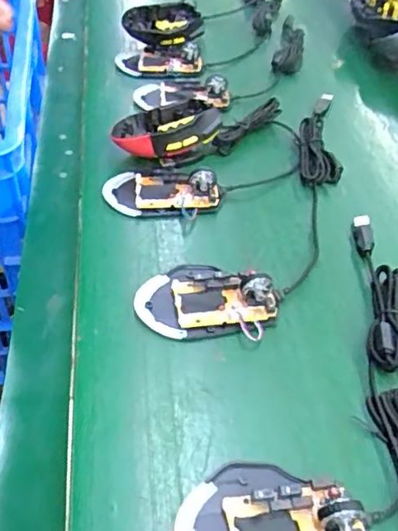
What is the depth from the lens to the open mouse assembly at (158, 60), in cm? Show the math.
Edges: (116, 67), (202, 57)
Real size parallel to the image plane ~ 11.1 cm
Apparent size = sqrt((202 - 116)**2 + (67 - 57)**2) = 87 px
Focal length ~ 560 px
Depth = focal length * real size / apparent size = 560 * 11.1 / 87 = 71.4 cm
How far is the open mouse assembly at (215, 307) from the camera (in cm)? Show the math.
Edges: (133, 302), (279, 304)
Real size parallel to the image plane ~ 11.7 cm
Apparent size = sqrt((279 - 133)**2 + (304 - 302)**2) = 146 px
Depth = focal length * real size / apparent size = 560 * 11.7 / 146 = 44.9 cm
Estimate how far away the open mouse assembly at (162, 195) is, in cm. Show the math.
Edges: (102, 196), (222, 192)
Real size parallel to the image plane ~ 11.7 cm
Apparent size = sqrt((222 - 102)**2 + (196 - 192)**2) = 120 px
Depth = focal length * real size / apparent size = 560 * 11.7 / 120 = 54.6 cm
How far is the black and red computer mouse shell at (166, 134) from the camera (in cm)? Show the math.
Edges: (111, 141), (222, 120)
Real size parallel to the image plane ~ 11.8 cm
Apparent size = sqrt((222 - 111)**2 + (141 - 120)**2) = 113 px
Depth = focal length * real size / apparent size = 560 * 11.8 / 113 = 58.5 cm
